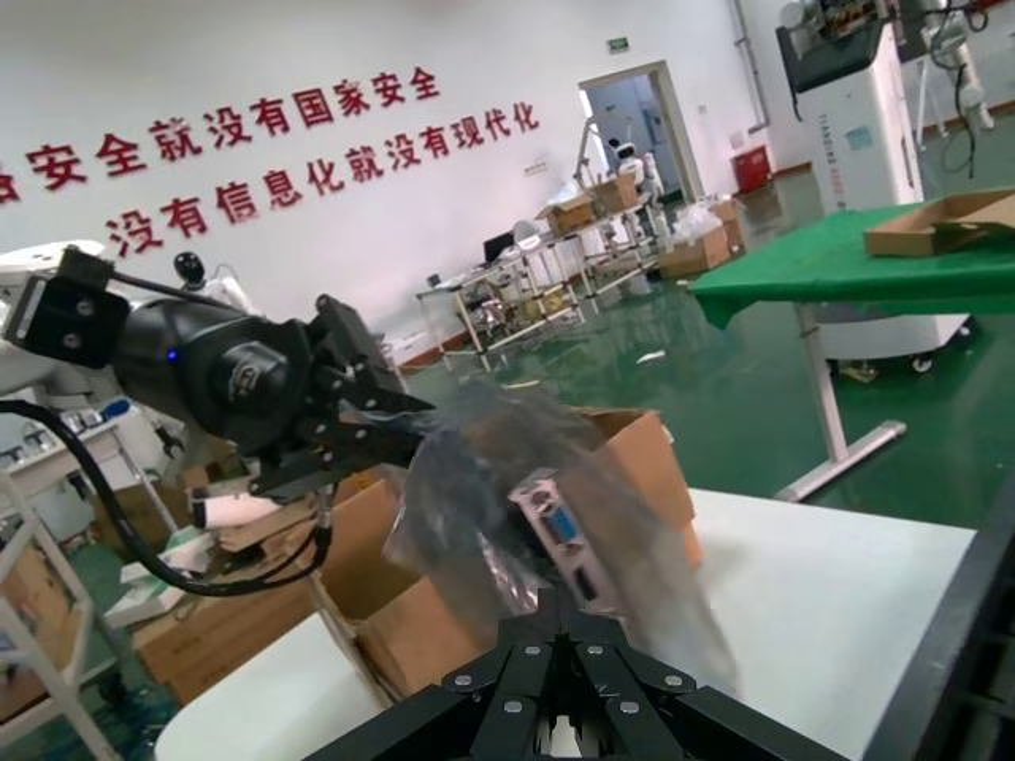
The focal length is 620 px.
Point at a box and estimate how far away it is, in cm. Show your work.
Pixel: (695, 257)
Edge pixels: (660, 272), (727, 243)
Span in the image = √((727 − 660)² + (272 − 243)²) = 73 px
Real span ≈ 55.4 cm
Distance = focal length × real span / span in the image = 620 × 55.4 / 73 = 470.5 cm
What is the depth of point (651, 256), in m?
5.346
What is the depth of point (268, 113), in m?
4.662
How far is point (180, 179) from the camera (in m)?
4.396
